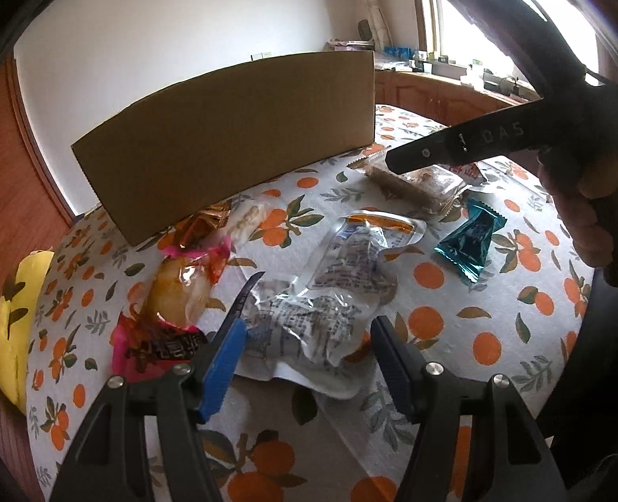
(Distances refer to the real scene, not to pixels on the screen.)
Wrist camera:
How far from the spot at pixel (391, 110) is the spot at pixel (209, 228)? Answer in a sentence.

From the spot at pixel (209, 228) to the spot at pixel (391, 110) it is 40.8 centimeters.

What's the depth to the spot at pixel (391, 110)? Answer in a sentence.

The spot at pixel (391, 110) lies at roughly 39.1 centimeters from the camera.

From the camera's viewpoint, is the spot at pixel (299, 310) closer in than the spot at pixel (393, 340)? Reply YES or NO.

NO

